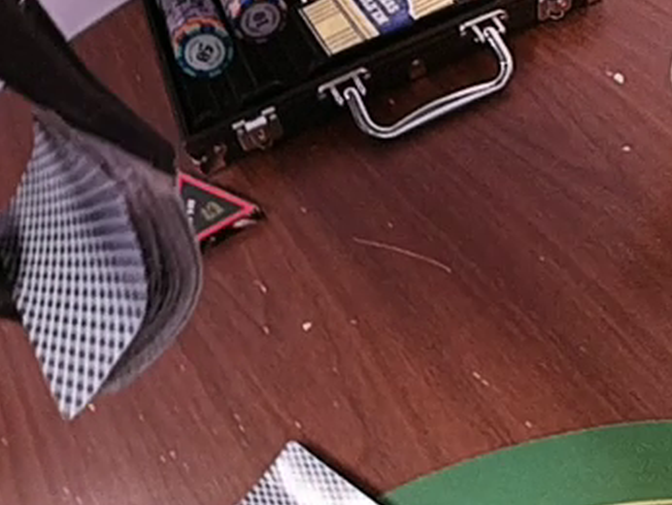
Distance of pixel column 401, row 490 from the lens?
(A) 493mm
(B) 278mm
(B)
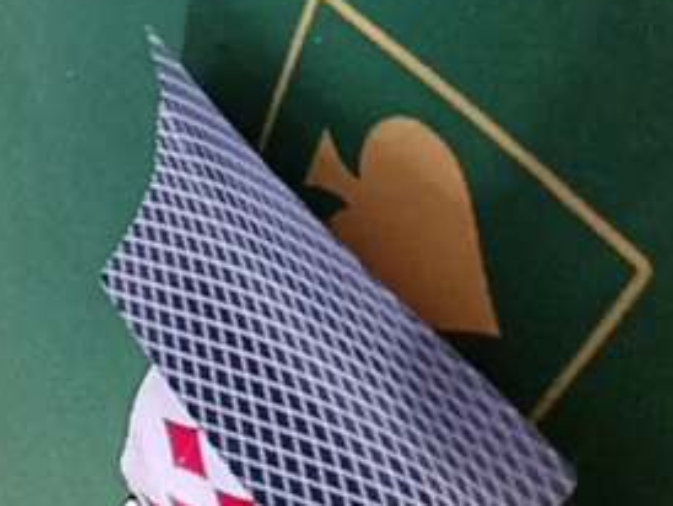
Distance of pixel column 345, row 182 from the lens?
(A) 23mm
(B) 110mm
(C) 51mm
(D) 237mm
(B)
